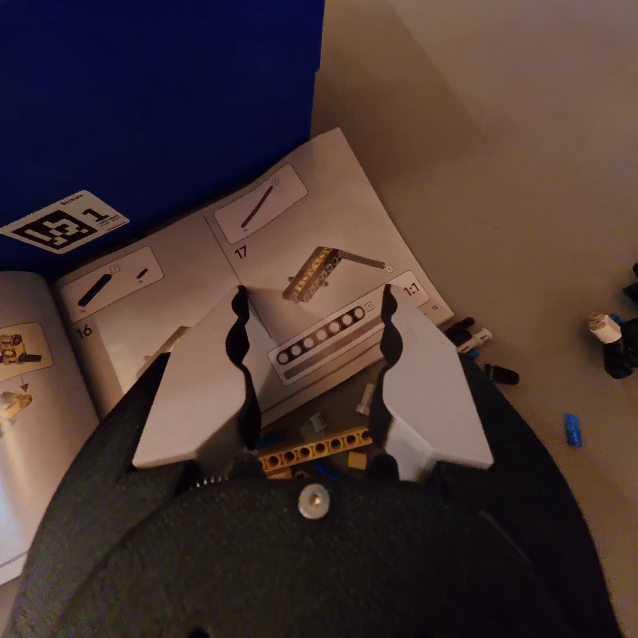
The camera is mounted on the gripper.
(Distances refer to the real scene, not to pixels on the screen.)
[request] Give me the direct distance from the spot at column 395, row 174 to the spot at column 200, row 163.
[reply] 11.2 centimeters
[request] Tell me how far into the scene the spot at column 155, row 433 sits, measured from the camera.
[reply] 6.6 centimeters
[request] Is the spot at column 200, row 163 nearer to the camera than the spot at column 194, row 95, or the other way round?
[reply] the spot at column 194, row 95
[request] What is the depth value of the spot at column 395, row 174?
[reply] 16.6 centimeters
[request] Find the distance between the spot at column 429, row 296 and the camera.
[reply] 15.0 centimeters
